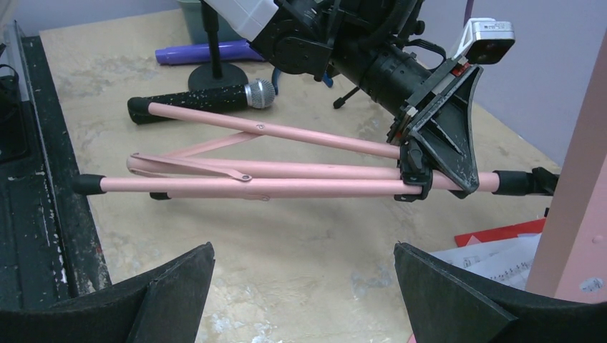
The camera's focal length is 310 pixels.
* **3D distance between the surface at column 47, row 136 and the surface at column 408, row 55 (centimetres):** 53.6
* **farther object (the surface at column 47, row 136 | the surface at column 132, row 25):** surface at column 132, row 25
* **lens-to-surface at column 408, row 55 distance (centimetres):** 31.9
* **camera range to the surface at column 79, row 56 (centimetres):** 59.6
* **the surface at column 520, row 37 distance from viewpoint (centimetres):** 53.9
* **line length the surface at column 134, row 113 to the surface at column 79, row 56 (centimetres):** 24.8
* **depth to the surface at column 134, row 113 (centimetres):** 48.1
